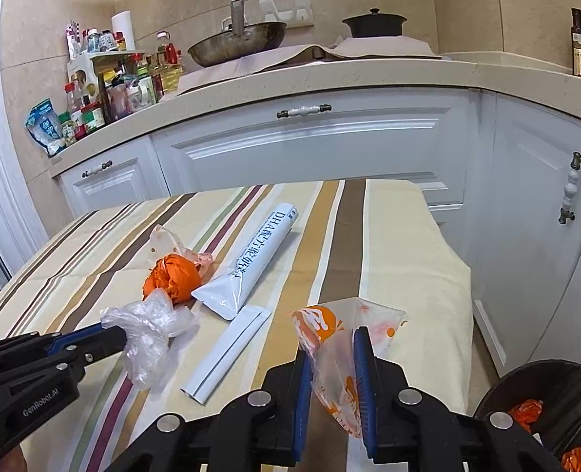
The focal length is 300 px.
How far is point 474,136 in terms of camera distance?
603mm

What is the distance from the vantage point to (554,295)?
36.7cm

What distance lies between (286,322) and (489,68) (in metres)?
0.631

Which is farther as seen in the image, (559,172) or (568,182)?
(559,172)

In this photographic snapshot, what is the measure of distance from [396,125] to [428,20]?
0.738 meters

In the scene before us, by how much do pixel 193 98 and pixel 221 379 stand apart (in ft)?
2.046

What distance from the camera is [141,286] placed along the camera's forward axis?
290 millimetres

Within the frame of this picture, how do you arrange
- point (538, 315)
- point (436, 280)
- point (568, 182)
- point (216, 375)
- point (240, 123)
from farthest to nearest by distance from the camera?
point (240, 123), point (538, 315), point (568, 182), point (436, 280), point (216, 375)

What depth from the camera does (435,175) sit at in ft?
2.226

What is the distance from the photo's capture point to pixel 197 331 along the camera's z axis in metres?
0.217

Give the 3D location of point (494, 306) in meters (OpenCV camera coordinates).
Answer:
(0.516, 0.171, 0.617)

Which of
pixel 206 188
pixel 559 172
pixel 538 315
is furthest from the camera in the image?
pixel 206 188

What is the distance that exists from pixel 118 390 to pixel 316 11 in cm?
125.5

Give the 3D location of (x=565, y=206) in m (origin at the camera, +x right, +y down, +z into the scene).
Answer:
(0.399, -0.058, 0.302)

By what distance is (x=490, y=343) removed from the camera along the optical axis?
626 millimetres

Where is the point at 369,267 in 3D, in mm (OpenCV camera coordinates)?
(66, 26, 244)

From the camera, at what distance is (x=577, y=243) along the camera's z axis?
11.84 inches

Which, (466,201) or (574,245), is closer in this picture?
(574,245)

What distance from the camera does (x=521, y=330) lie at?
18.95 inches

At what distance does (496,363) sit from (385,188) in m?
0.589

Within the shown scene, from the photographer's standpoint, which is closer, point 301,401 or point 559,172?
point 301,401

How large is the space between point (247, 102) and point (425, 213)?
483mm

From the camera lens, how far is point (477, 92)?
545 mm
